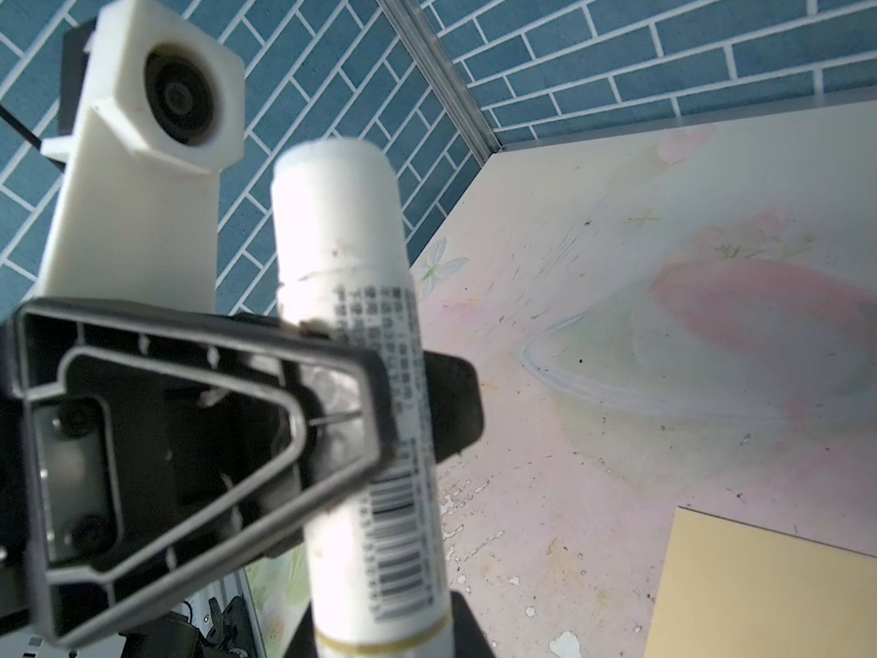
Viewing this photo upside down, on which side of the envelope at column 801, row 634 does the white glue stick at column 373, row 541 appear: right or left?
Right
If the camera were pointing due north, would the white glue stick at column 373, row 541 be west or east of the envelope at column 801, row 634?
West
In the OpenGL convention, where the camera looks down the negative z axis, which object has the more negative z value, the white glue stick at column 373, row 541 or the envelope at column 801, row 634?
The envelope
